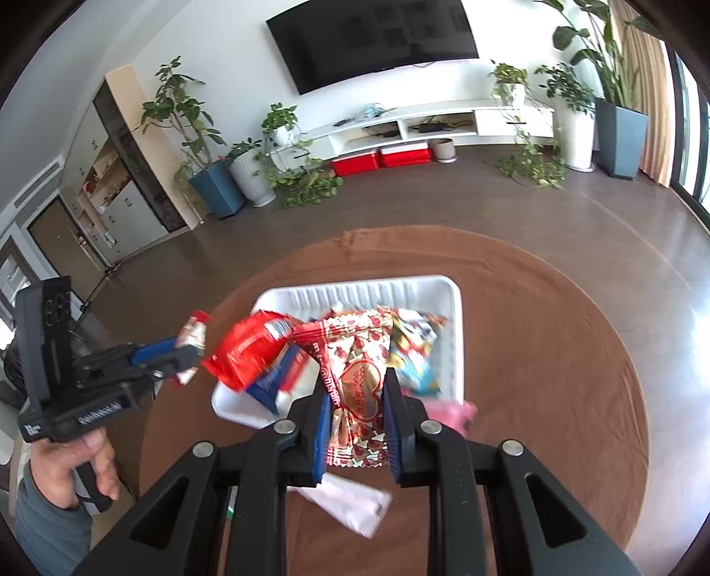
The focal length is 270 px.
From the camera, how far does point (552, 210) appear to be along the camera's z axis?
3.736ft

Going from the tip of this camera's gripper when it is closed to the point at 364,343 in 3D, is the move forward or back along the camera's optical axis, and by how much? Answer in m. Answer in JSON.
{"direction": "back", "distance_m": 0.021}

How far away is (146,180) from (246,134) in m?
1.455

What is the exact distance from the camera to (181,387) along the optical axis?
350 mm

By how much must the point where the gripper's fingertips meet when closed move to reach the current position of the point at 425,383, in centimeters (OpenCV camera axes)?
(6.3, 3.4, 10.8)

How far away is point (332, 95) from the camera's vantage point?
1657mm

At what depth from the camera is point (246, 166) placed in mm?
1880

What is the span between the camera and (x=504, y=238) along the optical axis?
1.110m

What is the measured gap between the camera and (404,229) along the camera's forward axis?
17.41 inches

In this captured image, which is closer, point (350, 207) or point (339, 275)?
point (339, 275)

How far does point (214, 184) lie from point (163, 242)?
63.08 inches

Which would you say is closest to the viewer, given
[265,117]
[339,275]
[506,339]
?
[506,339]

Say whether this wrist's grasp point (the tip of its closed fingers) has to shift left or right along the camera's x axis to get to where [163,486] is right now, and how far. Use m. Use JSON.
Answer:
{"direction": "left", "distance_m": 0.048}

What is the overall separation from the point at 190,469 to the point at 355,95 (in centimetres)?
231.3

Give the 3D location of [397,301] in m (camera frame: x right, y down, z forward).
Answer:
(0.052, -0.007, 0.337)

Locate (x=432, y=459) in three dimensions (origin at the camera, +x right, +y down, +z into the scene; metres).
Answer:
(0.021, 0.042, 0.064)

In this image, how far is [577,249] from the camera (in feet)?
3.036

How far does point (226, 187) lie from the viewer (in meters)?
2.098

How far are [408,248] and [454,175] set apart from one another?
1.573 m

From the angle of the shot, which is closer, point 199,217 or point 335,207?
point 335,207

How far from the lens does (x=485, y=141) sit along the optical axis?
1713 millimetres

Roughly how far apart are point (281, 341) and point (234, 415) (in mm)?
102

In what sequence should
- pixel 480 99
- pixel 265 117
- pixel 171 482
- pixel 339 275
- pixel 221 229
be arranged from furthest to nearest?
pixel 221 229 > pixel 265 117 > pixel 480 99 > pixel 339 275 > pixel 171 482

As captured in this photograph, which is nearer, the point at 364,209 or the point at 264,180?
the point at 364,209

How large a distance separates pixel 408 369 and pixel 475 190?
157.9cm

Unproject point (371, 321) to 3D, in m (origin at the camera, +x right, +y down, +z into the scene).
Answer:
(0.006, 0.006, 0.113)

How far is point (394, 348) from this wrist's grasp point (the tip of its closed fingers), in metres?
0.110
